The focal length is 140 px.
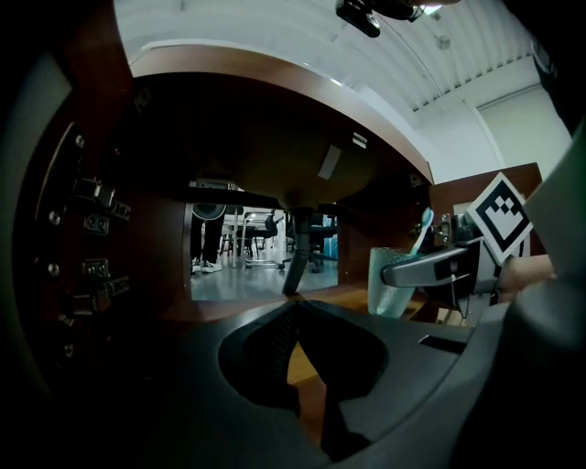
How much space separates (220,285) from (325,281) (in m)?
0.75

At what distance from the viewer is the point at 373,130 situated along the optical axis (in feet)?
0.45

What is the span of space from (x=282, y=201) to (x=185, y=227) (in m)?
0.29

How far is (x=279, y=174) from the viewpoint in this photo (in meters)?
0.24

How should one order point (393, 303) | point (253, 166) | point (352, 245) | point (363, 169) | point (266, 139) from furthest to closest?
1. point (352, 245)
2. point (363, 169)
3. point (253, 166)
4. point (266, 139)
5. point (393, 303)

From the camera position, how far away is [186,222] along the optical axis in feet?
1.13

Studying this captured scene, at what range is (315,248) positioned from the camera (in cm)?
149.0

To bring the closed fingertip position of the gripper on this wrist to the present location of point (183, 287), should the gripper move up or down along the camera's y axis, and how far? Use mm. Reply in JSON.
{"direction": "down", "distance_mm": 91}

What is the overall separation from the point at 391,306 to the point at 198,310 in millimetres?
320

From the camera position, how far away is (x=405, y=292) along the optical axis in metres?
0.14

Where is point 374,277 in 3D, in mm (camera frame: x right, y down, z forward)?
(113, 61, 174)

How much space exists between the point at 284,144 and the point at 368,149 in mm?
159

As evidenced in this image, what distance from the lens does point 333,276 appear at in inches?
45.02

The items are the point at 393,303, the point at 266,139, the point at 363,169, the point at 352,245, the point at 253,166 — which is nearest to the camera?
the point at 393,303

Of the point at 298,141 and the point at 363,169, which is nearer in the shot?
the point at 298,141

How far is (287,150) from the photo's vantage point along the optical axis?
0.20 meters

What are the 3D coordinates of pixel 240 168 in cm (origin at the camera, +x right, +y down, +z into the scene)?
(-9.8, -12.0, 22.9)

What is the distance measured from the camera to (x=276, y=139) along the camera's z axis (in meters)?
0.18

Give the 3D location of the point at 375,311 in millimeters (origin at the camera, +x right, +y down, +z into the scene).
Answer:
(118, 112, 166)

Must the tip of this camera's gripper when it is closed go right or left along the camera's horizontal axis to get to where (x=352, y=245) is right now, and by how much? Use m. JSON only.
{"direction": "right", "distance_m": 0.221}

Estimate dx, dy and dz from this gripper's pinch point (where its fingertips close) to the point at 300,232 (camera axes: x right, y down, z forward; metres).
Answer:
(0.007, -0.057, 0.180)

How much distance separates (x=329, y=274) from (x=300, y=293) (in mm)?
975

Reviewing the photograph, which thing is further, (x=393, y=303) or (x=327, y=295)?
(x=327, y=295)

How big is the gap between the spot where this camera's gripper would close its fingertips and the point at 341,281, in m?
0.51

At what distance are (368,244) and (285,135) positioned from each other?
0.42 meters

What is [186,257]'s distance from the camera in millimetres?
339

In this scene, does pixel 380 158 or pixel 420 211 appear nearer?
pixel 380 158
